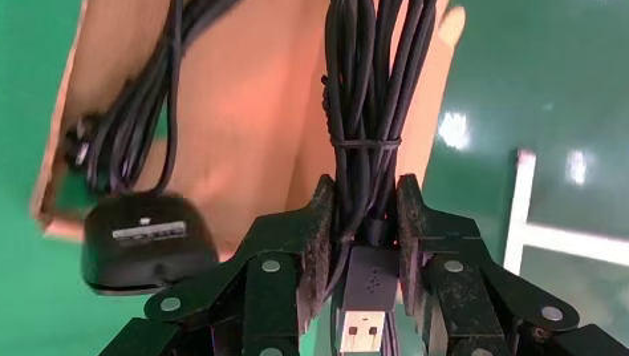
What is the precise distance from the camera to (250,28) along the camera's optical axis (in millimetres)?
428

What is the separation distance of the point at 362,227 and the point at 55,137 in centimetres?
26.8

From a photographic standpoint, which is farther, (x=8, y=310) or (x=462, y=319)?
(x=8, y=310)

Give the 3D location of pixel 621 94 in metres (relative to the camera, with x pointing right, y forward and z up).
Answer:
(0.373, 0.695, 0.101)

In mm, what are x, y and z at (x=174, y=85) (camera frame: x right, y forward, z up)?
(-92, 384, 61)

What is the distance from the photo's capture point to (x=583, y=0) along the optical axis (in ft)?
2.092

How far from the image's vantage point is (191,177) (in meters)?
0.410

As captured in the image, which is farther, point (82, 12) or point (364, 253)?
point (82, 12)

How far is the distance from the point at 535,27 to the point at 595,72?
0.393 ft

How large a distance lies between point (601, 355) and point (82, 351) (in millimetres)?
350

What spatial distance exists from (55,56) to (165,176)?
9.9cm

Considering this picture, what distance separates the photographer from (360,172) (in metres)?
0.136

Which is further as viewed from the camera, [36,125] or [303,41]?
[303,41]

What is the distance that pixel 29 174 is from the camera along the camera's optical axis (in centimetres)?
35.1

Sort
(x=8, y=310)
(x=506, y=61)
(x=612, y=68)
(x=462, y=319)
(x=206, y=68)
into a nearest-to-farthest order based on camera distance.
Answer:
1. (x=462, y=319)
2. (x=8, y=310)
3. (x=206, y=68)
4. (x=506, y=61)
5. (x=612, y=68)

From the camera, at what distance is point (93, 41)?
1.201 ft

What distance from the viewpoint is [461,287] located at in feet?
0.332

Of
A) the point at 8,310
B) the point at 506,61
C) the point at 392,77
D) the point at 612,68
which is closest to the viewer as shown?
the point at 392,77

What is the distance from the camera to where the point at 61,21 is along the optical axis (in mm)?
357

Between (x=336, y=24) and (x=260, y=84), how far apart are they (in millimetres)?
307

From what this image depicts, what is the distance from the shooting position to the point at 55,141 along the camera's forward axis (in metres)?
0.350

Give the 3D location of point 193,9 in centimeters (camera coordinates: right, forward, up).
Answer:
(-8.2, 39.2, 11.3)

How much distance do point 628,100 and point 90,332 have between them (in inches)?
25.77
